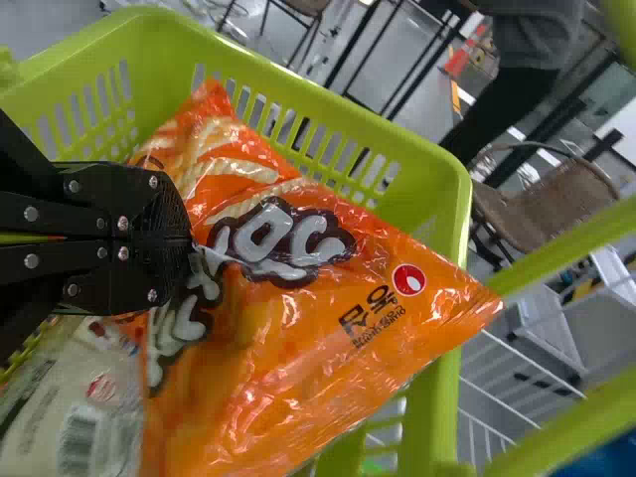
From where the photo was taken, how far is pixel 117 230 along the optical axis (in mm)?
125

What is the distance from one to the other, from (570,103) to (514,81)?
24.93 inches

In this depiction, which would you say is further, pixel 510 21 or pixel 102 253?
pixel 510 21

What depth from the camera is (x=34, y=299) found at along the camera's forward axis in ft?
0.323

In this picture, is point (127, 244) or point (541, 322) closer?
point (127, 244)

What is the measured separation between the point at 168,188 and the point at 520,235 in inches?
70.24

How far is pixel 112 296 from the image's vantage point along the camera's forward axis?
0.406 feet

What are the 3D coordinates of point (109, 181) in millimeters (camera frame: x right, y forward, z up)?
(-66, 121, 17)

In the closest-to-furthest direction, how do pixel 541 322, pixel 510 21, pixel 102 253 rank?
pixel 102 253 → pixel 510 21 → pixel 541 322

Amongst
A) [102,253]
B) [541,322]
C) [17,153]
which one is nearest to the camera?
[17,153]

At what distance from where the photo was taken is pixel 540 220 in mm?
1773

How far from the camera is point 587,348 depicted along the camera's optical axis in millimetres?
1883

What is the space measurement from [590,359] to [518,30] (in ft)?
4.988

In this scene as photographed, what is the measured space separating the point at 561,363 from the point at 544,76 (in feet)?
4.379

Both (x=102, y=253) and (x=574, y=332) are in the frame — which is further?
(x=574, y=332)

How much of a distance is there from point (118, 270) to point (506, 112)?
1850mm

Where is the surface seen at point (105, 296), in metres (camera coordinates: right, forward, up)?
(-0.067, 0.121, -0.019)

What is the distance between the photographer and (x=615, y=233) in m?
0.145

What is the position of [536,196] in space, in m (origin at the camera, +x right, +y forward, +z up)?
(1.006, 1.834, 0.189)

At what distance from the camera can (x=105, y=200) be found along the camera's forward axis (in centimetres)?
12.1

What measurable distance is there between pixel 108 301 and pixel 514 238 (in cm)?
171.7

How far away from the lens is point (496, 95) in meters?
1.661

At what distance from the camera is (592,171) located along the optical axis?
1.738 m
